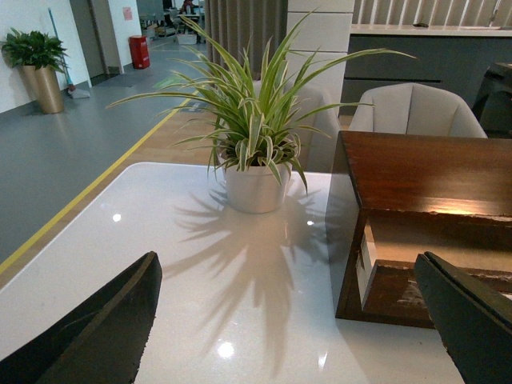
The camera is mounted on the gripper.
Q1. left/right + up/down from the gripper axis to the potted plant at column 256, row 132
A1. 1 cm left; 10 cm down.

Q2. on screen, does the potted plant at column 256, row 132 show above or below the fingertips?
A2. Above.

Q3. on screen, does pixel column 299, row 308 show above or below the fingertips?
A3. Below.

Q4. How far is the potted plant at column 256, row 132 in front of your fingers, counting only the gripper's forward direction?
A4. Approximately 41 cm.

